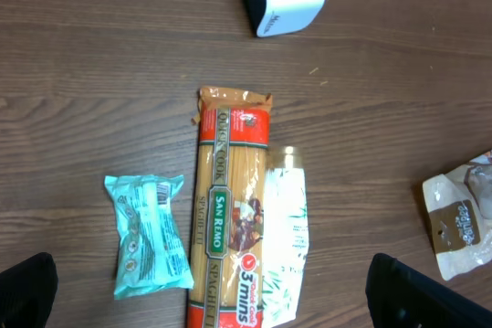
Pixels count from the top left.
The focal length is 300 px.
- Is 13 cm more than the distance from the fingertips to the teal packet located at column 153, row 264? (yes/no)
- no
